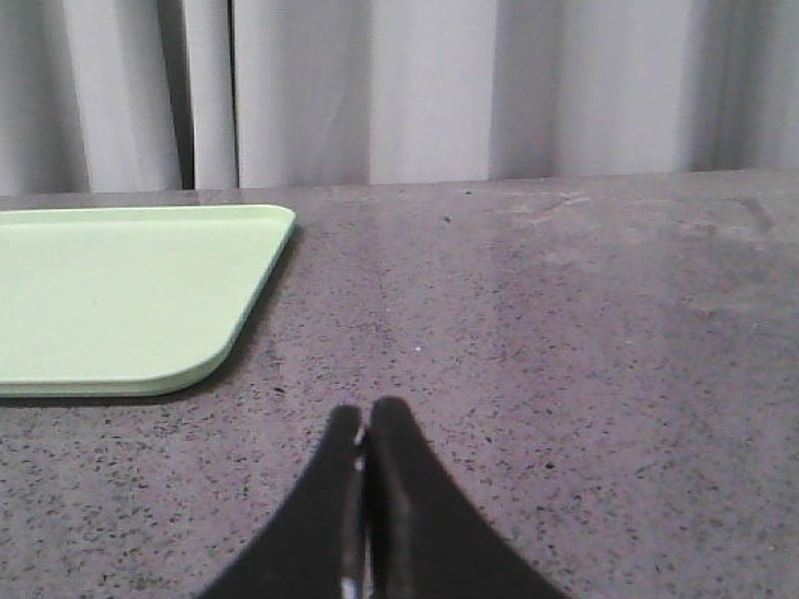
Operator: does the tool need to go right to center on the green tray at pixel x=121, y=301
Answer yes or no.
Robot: No
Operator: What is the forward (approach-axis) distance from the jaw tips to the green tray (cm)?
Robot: Along the tool axis, the green tray sits beyond the tool tip by 29.8 centimeters.
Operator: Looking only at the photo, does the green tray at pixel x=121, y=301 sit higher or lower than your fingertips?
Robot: In the photo, the green tray at pixel x=121, y=301 appears higher than the fingertips.
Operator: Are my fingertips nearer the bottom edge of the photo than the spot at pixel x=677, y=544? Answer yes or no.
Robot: No.
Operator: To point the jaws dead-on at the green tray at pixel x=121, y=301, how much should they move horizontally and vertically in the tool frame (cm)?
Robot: Aligning the claw with the green tray at pixel x=121, y=301 in the gripper frame takes 14.8 centimeters left and 10.7 centimeters down.
